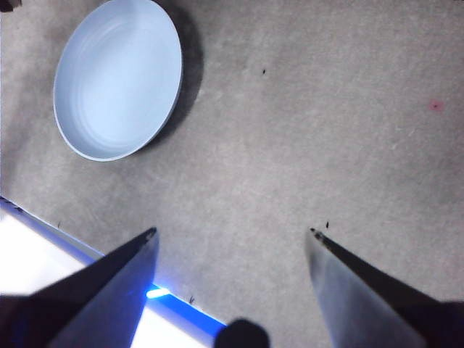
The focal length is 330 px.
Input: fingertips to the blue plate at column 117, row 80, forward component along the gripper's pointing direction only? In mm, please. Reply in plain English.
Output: Along the tool axis, the blue plate at column 117, row 80 sits beyond the tool tip by 325 mm.
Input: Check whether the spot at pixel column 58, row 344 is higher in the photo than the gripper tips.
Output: No.
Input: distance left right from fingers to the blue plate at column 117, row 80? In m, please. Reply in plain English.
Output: The left/right gap between the gripper fingers and the blue plate at column 117, row 80 measures 0.153 m to the left.
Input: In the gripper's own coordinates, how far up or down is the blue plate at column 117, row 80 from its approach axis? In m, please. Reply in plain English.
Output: The TCP, moving up or down in the gripper's frame to center on the blue plate at column 117, row 80, needs to go 0.031 m up.
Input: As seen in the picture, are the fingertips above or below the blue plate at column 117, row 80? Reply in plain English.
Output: In the picture, the fingertips are below the blue plate at column 117, row 80.
